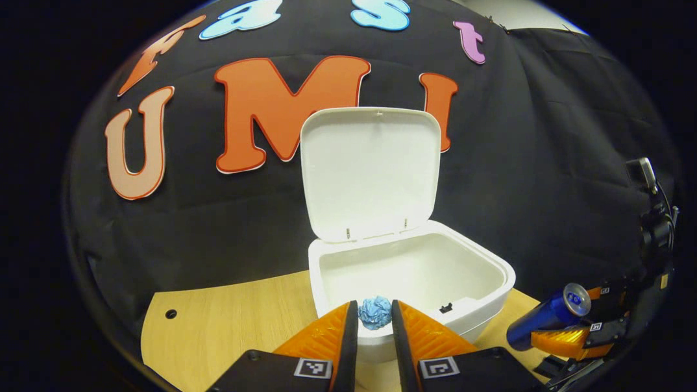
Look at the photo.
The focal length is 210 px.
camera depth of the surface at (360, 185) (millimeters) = 281
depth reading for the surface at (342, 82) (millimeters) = 430
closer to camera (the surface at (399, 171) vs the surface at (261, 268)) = surface at (399, 171)
